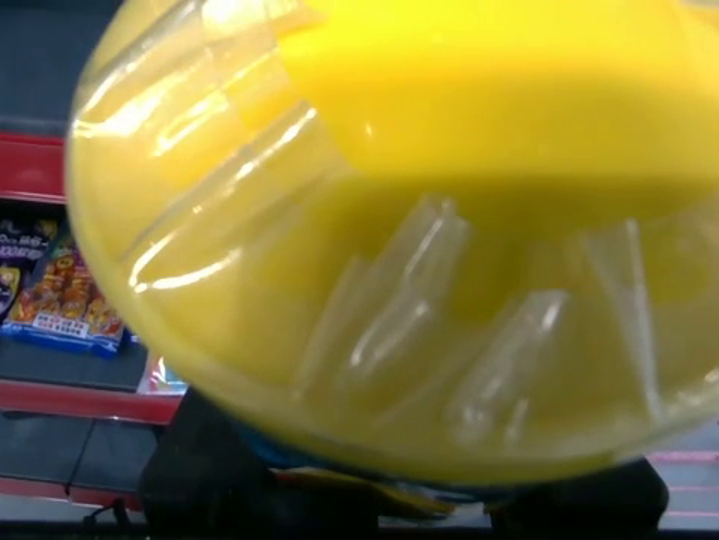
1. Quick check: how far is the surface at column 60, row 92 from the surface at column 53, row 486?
approx. 90.2 centimetres
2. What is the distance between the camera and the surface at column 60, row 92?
approx. 30.9 centimetres
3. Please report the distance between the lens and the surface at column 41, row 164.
approx. 28.6 centimetres
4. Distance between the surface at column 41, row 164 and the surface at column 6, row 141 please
approx. 2.1 centimetres
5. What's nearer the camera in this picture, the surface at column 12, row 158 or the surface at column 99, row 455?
the surface at column 12, row 158
